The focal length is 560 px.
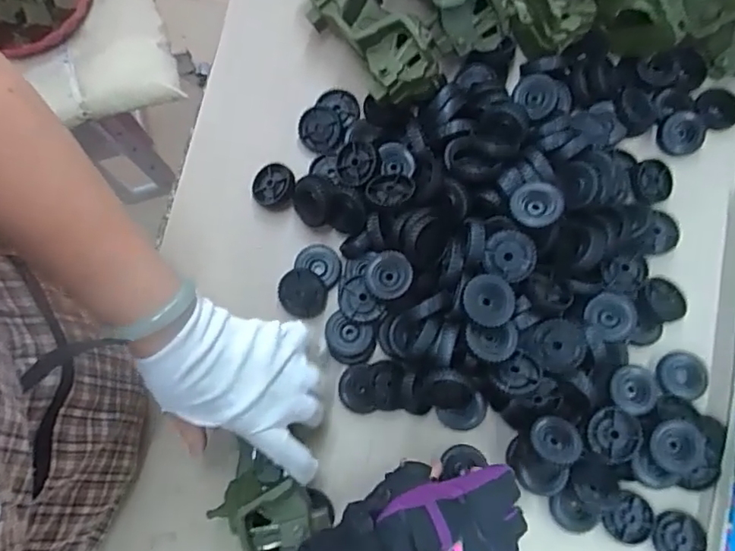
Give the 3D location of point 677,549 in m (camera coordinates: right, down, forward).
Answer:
(0.267, 0.236, 0.483)

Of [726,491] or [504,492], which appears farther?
[726,491]

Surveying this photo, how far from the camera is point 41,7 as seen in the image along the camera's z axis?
82.3 cm

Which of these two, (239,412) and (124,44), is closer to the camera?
(239,412)

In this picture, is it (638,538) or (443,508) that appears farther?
(638,538)

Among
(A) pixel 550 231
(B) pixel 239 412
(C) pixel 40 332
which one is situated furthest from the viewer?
(A) pixel 550 231

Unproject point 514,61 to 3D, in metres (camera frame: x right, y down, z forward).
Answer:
(0.152, -0.221, 0.580)

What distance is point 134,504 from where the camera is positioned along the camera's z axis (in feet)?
1.663

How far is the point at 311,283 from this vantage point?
0.520 m

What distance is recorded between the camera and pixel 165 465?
1.697ft

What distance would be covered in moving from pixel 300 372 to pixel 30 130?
0.793ft

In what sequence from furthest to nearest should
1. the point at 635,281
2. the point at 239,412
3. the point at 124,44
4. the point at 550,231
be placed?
the point at 124,44 > the point at 635,281 > the point at 550,231 > the point at 239,412

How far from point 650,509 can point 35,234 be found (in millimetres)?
526

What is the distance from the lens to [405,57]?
498 mm

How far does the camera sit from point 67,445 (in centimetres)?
36.7

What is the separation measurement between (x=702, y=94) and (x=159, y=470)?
2.142 ft

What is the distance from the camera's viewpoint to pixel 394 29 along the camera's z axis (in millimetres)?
505

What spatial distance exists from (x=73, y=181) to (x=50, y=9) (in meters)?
0.672

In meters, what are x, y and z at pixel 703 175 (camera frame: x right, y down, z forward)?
(0.335, -0.100, 0.561)

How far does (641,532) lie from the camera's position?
48.8 cm

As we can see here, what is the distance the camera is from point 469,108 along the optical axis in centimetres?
52.5

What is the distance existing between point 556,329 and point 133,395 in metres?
0.352

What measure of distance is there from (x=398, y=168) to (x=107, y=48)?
22.15 inches
